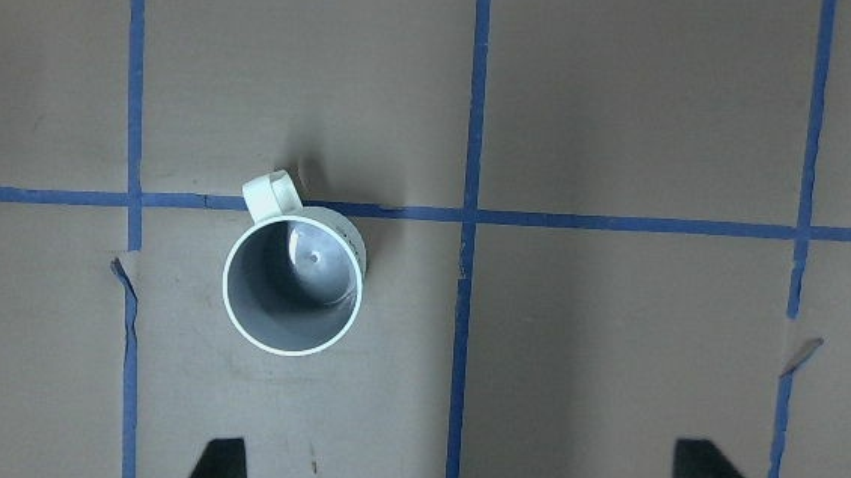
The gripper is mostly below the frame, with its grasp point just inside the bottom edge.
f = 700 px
[request] Is my end effector aligned on the cup located at (x=294, y=273) inside 40mm? Answer yes or no.
[reply] no
[request] camera to the cup located at (x=294, y=273) distance pls
Reply in plain English.
[reply] The cup located at (x=294, y=273) sits about 508mm away.
